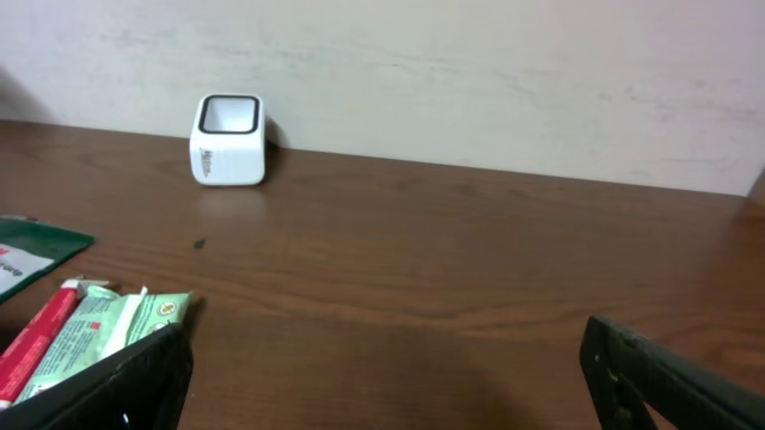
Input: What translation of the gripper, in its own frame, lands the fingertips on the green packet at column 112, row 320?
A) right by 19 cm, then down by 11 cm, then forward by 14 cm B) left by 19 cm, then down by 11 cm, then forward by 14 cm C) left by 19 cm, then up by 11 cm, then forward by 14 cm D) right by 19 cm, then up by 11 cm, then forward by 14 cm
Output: B
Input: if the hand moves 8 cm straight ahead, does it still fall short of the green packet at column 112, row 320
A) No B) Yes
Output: B
